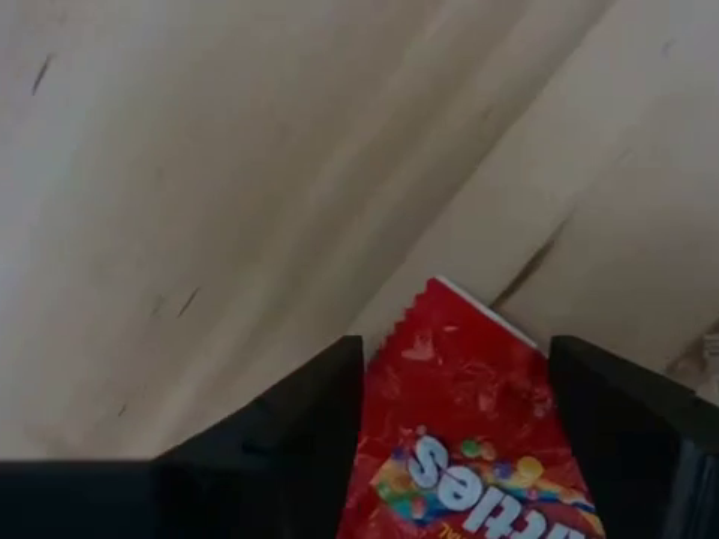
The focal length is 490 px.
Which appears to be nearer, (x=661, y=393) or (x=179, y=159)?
(x=661, y=393)

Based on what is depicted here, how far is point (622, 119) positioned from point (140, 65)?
0.095m

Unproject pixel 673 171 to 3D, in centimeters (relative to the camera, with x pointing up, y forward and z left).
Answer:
(1.9, 8.6, -6.0)

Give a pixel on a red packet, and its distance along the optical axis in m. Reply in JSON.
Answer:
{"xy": [469, 427], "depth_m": 0.105}

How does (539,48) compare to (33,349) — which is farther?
(33,349)

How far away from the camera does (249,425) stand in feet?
0.225

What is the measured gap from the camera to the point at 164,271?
11.3 cm

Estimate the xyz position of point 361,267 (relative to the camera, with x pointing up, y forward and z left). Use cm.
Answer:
(0.0, 10.4, -0.1)

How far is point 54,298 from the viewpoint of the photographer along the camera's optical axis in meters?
0.121

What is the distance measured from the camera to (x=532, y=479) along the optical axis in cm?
10.2

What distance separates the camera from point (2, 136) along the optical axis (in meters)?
0.113

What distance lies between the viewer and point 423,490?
0.108 m

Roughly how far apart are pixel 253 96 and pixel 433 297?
0.055 m

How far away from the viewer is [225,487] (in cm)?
4.8

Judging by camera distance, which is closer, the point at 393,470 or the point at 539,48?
the point at 539,48

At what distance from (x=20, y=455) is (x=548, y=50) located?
160 millimetres

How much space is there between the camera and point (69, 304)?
120 millimetres

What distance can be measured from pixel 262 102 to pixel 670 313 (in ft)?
0.305
